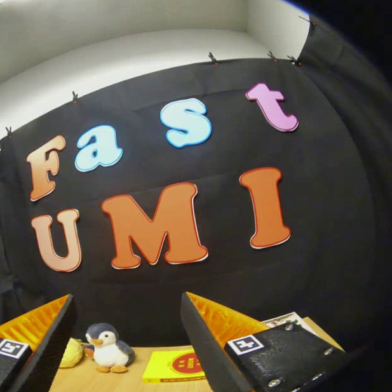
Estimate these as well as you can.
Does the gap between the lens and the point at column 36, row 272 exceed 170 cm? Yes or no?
No
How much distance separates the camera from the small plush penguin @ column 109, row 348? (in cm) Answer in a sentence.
The image puts the small plush penguin @ column 109, row 348 at a depth of 42.8 cm.
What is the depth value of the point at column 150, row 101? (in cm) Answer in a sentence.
The point at column 150, row 101 is at a depth of 84.9 cm.
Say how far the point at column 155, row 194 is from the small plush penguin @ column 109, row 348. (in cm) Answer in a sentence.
The vector from the point at column 155, row 194 to the small plush penguin @ column 109, row 348 has a length of 64.2 cm.
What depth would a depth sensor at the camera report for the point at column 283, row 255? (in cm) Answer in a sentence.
In this image, the depth of the point at column 283, row 255 is roughly 69.6 cm.
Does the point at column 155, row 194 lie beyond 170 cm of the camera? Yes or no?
No
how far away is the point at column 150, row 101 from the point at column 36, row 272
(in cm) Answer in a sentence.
The direct distance between the point at column 36, row 272 and the point at column 150, row 101 works out to 114.9 cm.
